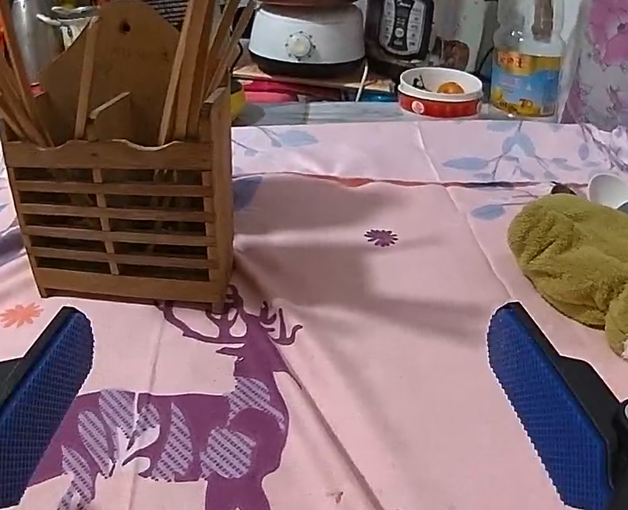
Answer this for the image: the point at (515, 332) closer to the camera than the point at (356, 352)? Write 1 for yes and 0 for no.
1

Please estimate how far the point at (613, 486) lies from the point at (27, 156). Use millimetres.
roughly 319 mm

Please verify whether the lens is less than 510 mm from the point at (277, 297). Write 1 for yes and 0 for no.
1

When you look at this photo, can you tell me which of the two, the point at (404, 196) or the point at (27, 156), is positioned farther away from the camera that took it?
It would be the point at (404, 196).

